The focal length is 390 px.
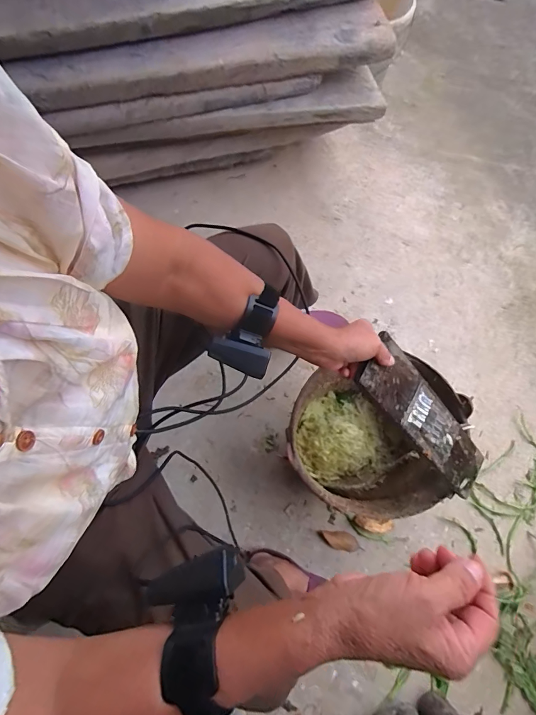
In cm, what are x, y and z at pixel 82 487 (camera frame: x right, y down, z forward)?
(-14.5, 10.2, 30.2)

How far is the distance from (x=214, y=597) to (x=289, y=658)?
6.7 cm

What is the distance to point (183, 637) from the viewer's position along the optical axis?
0.263 metres

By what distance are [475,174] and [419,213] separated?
24.0 cm

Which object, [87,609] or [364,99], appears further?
[364,99]

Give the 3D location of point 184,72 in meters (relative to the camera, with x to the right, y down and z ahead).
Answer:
(-0.167, -0.569, 0.771)

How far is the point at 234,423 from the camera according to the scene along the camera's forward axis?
90.5 centimetres

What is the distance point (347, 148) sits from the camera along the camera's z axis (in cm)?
117.3

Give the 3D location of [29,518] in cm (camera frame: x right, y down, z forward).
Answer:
(-15.0, 10.1, 24.2)

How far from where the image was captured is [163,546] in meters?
0.432

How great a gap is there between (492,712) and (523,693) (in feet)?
0.246

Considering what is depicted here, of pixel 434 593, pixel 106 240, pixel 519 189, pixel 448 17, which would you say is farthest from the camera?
pixel 448 17

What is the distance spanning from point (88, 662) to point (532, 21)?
2121mm

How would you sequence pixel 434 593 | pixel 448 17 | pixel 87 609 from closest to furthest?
pixel 434 593 → pixel 87 609 → pixel 448 17

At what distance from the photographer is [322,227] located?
1.090 m

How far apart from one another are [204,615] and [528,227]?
4.298 ft

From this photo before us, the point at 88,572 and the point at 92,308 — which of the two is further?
the point at 88,572

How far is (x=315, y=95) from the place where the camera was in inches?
35.09

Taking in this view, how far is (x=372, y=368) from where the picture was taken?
0.512 meters

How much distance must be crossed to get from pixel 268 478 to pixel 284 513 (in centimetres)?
8.4

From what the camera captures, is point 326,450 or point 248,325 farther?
point 326,450

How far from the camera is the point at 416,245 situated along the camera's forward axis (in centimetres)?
109.3

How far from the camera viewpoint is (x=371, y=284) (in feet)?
3.406
